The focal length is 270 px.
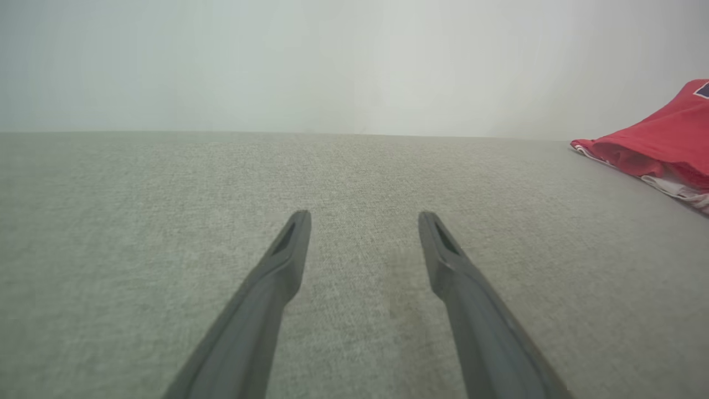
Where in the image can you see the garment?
(659, 144)

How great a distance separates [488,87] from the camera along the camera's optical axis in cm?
51.2

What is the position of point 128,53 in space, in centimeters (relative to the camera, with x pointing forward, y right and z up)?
(31.1, -27.5, 19.2)

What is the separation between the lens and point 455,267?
0.076 m

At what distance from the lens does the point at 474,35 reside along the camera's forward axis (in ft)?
1.449

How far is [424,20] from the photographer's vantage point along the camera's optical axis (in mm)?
403

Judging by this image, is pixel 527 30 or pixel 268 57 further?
pixel 527 30

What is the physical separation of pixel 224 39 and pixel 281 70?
0.261 ft

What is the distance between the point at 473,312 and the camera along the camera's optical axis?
0.066 meters

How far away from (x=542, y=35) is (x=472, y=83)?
163 mm

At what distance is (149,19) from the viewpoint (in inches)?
11.82

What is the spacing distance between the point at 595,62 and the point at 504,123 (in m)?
0.249

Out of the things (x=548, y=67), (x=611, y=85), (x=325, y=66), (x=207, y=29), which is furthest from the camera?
(x=611, y=85)

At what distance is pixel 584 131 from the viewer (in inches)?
26.64

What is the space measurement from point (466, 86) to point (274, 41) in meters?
0.347

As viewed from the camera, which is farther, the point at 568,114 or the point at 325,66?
the point at 568,114

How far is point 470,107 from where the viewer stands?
524 mm

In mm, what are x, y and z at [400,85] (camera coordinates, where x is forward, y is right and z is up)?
(451, 80, 215)
